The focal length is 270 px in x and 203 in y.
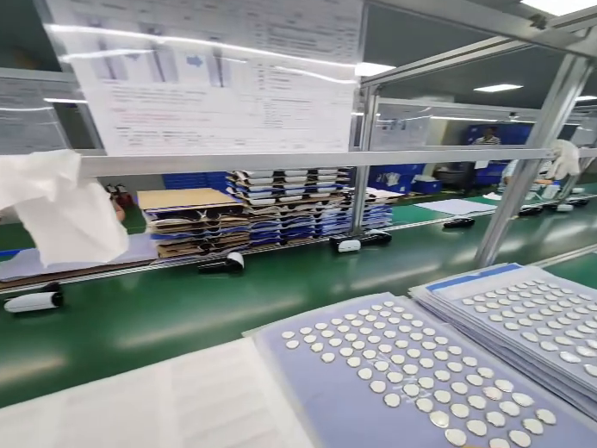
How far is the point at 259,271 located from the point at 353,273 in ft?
2.019

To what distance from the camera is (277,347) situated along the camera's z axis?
1.683 feet

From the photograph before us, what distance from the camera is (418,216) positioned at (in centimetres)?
197.0

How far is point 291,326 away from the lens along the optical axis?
1.923ft

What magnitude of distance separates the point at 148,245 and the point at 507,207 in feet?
3.981

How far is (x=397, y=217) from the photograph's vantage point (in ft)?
6.307

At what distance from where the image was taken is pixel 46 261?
1.020ft

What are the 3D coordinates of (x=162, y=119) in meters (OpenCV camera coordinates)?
(-0.145, -0.146, 0.315)

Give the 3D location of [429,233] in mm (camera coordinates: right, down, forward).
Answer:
(871, 93, 1783)

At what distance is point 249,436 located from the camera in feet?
1.007

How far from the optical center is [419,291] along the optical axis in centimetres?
70.8

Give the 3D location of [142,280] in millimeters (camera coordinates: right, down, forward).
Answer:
(-587, 283, 999)

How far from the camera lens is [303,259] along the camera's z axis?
1373mm

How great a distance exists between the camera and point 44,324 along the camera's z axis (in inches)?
30.26

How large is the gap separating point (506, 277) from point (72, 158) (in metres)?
1.011

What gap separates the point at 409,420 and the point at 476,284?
0.503 metres
